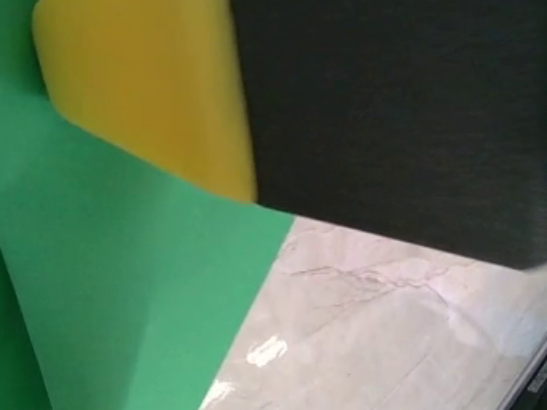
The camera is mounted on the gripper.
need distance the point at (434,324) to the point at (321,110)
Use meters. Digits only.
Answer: 0.189
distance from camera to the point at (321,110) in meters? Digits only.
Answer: 0.065
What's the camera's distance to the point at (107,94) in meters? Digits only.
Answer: 0.080
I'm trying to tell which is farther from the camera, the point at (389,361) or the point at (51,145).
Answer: point at (389,361)
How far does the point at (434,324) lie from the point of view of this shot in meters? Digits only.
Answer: 0.237
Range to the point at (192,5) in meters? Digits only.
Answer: 0.064
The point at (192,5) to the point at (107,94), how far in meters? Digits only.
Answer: 0.022
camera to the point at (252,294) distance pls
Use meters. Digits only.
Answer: 0.142
